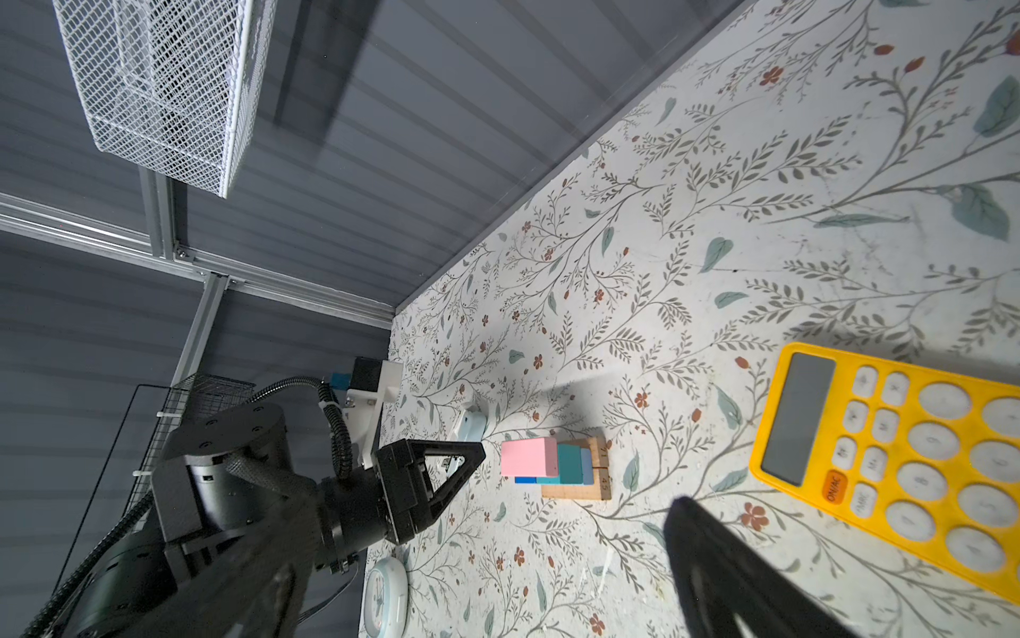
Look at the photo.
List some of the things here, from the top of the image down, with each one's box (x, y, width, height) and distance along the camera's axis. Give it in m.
- pink block: [501, 436, 58, 41], 0.304 m
- wooden block: [562, 436, 47, 33], 0.330 m
- teal block: [537, 444, 46, 41], 0.309 m
- wooden block: [541, 468, 70, 33], 0.317 m
- white round device: [363, 557, 45, 81], 0.535 m

